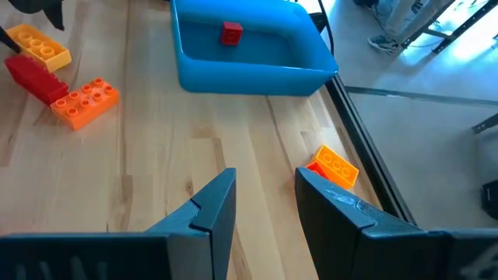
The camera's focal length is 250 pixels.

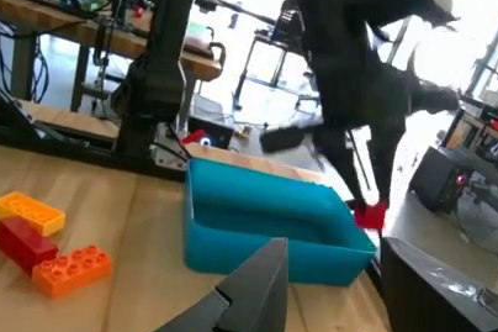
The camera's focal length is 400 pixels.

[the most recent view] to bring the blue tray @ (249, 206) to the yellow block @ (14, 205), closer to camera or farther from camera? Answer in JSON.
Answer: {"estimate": "closer"}
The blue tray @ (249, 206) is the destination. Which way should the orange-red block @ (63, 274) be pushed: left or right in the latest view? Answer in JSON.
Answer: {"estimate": "right"}
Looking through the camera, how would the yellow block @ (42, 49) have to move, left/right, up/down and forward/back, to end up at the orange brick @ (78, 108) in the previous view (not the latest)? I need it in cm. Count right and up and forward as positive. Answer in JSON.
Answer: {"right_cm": 5.6, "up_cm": -7.2, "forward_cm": -1.9}
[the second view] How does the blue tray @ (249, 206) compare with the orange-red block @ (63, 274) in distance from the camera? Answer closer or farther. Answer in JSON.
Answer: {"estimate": "farther"}
